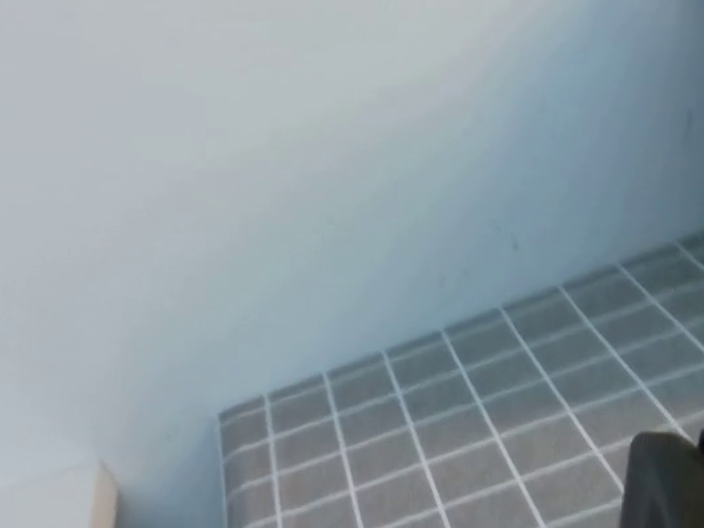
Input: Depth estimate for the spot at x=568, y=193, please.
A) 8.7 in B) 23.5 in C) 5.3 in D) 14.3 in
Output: B) 23.5 in
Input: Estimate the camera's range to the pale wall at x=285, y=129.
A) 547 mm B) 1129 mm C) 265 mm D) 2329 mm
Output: A) 547 mm
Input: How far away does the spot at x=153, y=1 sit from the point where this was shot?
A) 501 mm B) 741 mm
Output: A) 501 mm
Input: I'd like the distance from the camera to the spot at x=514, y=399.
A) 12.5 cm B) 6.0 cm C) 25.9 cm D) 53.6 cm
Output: D) 53.6 cm
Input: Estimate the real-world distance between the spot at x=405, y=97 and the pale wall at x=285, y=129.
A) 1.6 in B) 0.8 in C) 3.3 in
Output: C) 3.3 in
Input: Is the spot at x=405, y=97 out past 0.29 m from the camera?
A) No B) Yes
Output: B) Yes
